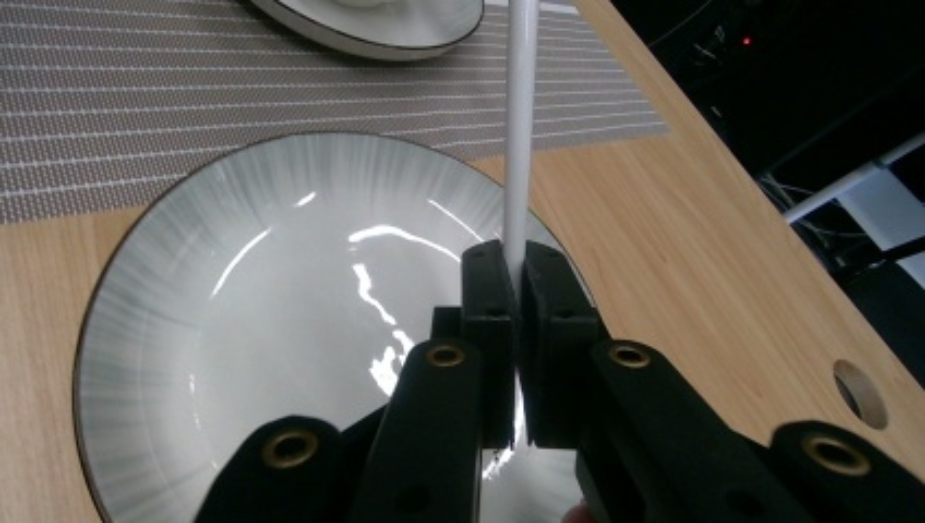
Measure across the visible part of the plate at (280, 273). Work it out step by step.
Physical size ≈ 16.3 cm
Edge pixels: (76, 416), (480, 174)
Apparent size = √((480 − 76)² + (416 − 174)²) = 471 px
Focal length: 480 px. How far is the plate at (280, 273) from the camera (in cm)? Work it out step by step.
Distance from the camera = focal length × physical size ÷ apparent size = 480 × 16.3 ÷ 471 = 16.6 cm
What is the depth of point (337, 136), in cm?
19.3
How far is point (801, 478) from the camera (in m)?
0.05
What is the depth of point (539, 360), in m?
0.08
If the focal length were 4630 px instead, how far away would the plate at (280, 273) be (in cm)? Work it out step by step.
Distance from the camera = focal length × physical size ÷ apparent size = 4630 × 16.3 ÷ 471 = 160.2 cm
